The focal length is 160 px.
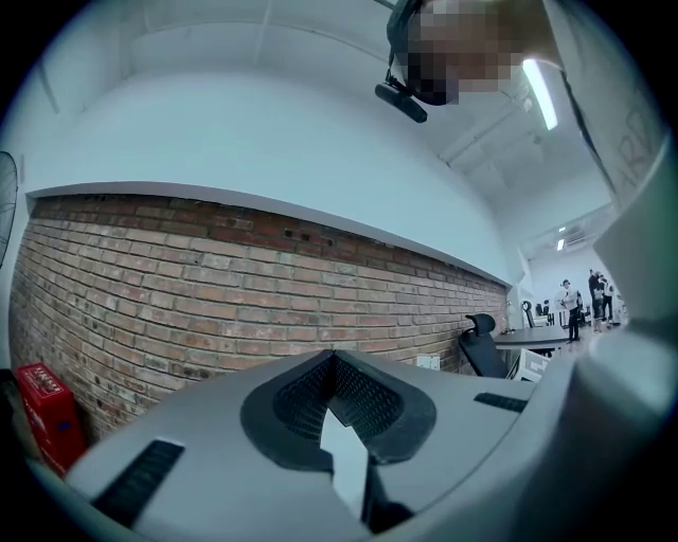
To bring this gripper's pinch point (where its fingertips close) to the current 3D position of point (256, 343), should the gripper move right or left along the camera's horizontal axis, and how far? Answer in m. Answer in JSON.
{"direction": "left", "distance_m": 0.317}

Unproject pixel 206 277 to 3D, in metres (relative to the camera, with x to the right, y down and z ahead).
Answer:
(-0.516, 0.027, 0.514)

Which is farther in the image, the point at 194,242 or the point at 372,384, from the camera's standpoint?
the point at 194,242

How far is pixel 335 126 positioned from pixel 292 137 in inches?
15.24

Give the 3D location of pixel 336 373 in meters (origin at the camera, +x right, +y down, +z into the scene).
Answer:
(-0.002, 0.070, 0.098)

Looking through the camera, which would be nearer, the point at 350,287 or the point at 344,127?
the point at 350,287

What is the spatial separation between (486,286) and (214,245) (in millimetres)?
2549

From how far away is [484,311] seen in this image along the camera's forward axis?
4.512ft

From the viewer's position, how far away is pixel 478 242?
1.385m

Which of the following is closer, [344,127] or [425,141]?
[344,127]

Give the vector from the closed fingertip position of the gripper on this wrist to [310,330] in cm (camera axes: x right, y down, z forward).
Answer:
(-12.4, 19.4, 51.8)

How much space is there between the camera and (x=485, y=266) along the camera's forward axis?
133.7 centimetres

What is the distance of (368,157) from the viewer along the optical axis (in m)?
0.899

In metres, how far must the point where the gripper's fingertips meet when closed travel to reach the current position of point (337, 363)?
0.018

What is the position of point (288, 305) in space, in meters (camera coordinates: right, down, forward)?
(-0.203, 0.140, 0.619)

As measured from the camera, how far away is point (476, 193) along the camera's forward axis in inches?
79.48

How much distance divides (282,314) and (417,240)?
0.810 m

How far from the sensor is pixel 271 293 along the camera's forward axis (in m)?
0.604

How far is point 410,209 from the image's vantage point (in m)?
0.923

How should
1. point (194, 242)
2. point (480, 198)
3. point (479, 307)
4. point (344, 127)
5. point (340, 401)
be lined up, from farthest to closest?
point (480, 198), point (479, 307), point (344, 127), point (194, 242), point (340, 401)

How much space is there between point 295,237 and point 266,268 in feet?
0.629

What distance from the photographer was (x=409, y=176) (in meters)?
1.062

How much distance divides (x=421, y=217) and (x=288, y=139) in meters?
0.913

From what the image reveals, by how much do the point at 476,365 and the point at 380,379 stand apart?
115.8cm

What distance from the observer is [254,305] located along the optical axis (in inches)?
22.30

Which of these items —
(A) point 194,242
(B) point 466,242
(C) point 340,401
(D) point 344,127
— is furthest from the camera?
(B) point 466,242

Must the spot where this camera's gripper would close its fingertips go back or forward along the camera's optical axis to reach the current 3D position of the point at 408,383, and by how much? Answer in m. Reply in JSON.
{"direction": "back", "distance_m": 0.046}
